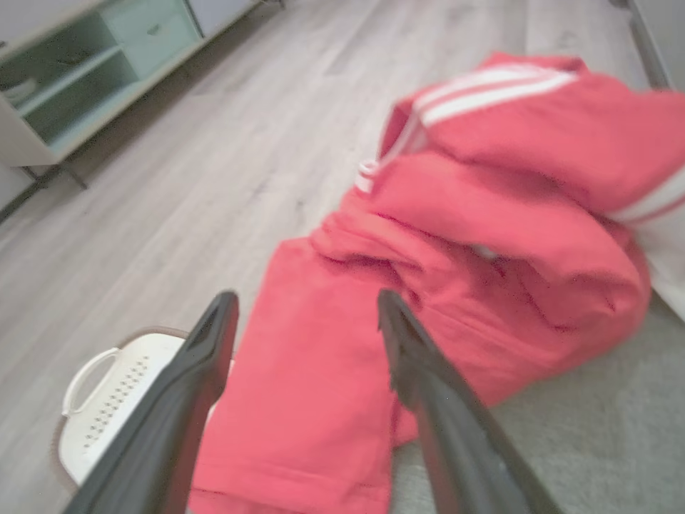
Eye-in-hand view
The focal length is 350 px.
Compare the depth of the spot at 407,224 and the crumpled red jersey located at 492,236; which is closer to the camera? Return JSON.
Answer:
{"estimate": "crumpled red jersey located at 492,236"}
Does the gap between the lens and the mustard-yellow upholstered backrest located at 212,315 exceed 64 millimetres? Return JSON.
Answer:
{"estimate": null}
